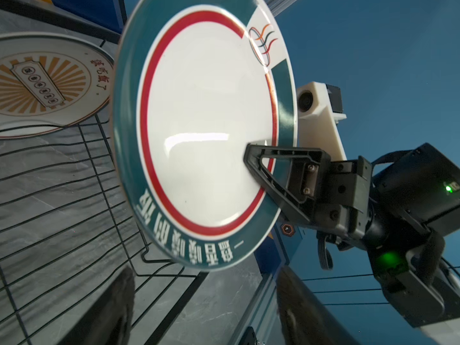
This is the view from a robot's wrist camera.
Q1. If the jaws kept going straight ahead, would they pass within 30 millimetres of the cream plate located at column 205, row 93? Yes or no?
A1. no

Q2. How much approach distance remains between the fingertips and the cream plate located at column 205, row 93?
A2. approximately 92 millimetres

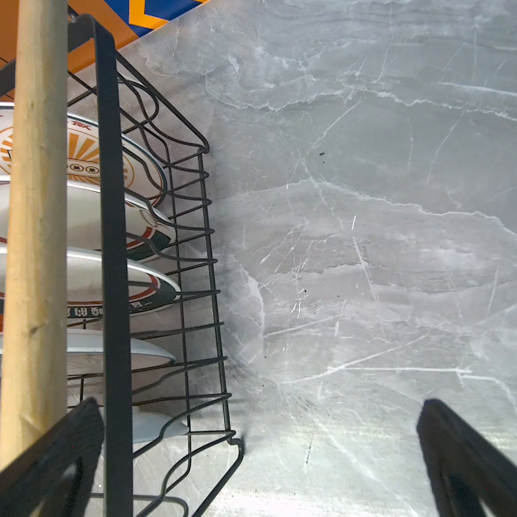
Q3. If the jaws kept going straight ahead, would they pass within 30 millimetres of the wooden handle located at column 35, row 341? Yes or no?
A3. no

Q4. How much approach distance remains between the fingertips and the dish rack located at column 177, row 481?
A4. approximately 99 millimetres

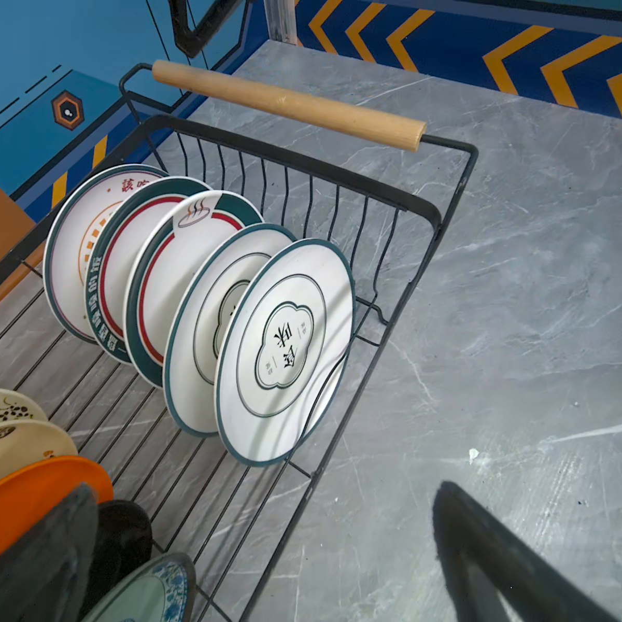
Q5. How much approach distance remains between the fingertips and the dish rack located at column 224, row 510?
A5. approximately 149 millimetres

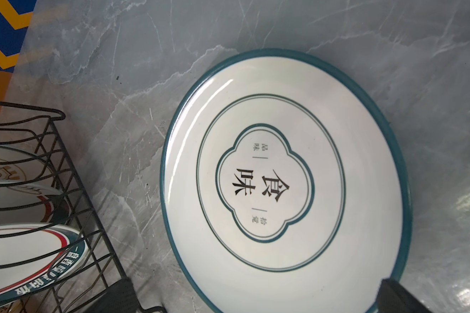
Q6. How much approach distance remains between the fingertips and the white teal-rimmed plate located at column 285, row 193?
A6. approximately 74 millimetres

